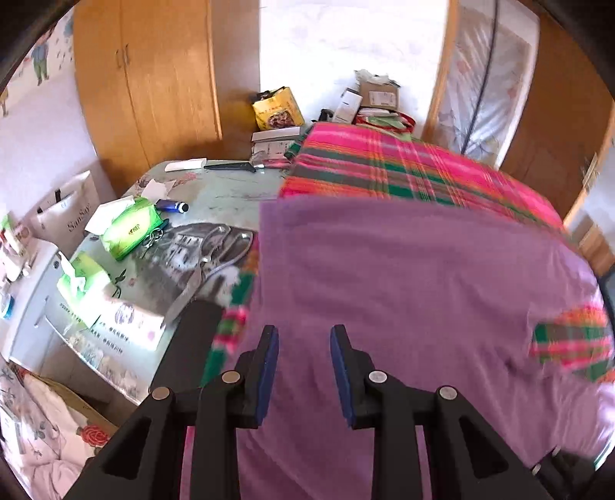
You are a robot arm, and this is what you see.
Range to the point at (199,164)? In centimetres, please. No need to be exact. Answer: 57 centimetres or so.
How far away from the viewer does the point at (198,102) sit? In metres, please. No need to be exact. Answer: 0.65 metres, roughly.
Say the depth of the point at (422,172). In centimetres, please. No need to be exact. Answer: It's roughly 36 centimetres from the lens.
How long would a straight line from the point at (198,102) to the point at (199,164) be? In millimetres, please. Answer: My estimate is 353 millimetres.
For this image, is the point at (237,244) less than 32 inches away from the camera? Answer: yes
